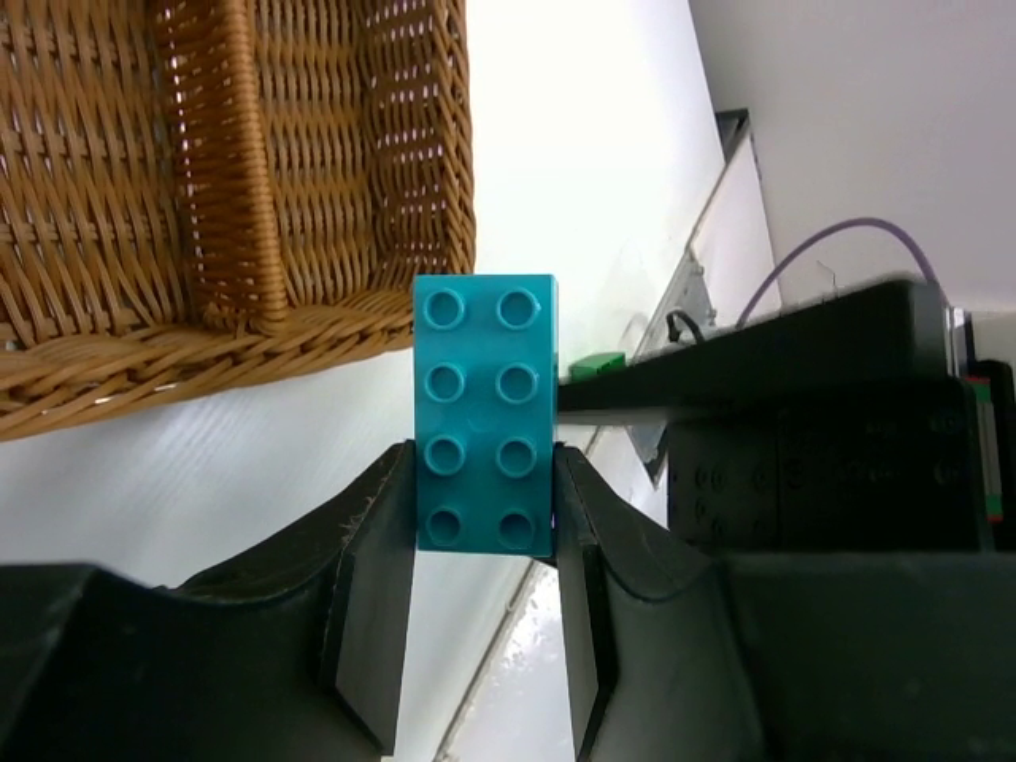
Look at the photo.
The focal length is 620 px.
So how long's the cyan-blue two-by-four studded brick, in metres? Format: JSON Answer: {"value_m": 0.063}
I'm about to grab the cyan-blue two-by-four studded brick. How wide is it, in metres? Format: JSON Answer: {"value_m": 0.031}
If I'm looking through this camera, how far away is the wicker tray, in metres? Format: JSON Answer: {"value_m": 0.204}
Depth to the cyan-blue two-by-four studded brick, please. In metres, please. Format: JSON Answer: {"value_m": 0.141}
